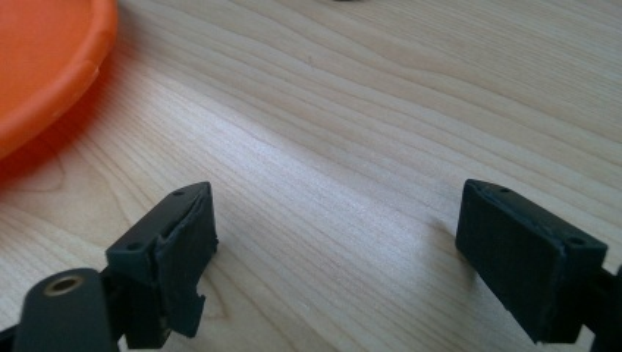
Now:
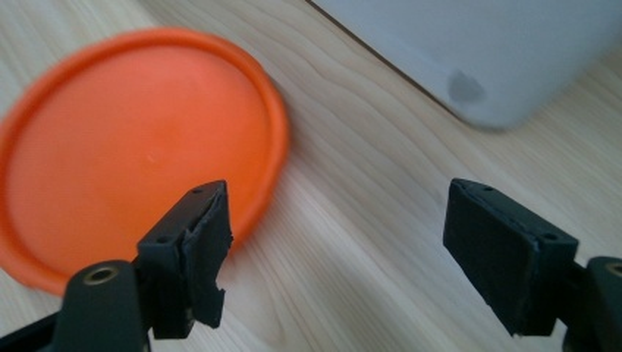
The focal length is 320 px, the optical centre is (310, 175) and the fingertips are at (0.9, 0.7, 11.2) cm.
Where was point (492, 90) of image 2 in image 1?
out of view
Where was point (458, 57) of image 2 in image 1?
out of view
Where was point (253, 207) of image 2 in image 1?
[58, 84]
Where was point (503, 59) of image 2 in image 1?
out of view
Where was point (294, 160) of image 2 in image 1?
[132, 55]
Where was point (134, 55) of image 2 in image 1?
out of view
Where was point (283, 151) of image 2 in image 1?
[110, 22]
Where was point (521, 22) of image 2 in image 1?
out of view
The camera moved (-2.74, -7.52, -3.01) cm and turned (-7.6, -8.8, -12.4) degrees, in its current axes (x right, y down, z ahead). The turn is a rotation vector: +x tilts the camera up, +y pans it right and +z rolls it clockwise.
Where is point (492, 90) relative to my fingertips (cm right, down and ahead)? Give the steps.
Same point in image 1: out of view, so can't triangulate
Depth by eye ≈ 14.8 cm
Right of the camera = (x - centre x) · depth / focal length = (492 - 310) · 14.8 / 320 = 8.4 cm
Down from the camera = (y - centre y) · depth / focal length = (90 - 175) · 14.8 / 320 = -3.9 cm
Offset = (right, down, depth) - fingertips = (8.4, -3.9, 14.8) - (0.9, 0.7, 11.2) = (7.5, -4.6, 3.6) cm
Between the fingers? no
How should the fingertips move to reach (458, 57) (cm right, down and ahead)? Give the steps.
Same point in image 1: out of view, so can't triangulate
Depth by eye ≈ 14.7 cm
Right of the camera = (x - centre x) · depth / focal length = (458 - 310) · 14.7 / 320 = 6.8 cm
Down from the camera = (y - centre y) · depth / focal length = (57 - 175) · 14.7 / 320 = -5.4 cm
Offset = (right, down, depth) - fingertips = (6.8, -5.4, 14.7) - (0.9, 0.7, 11.2) = (5.9, -6.1, 3.5) cm
Between the fingers? no
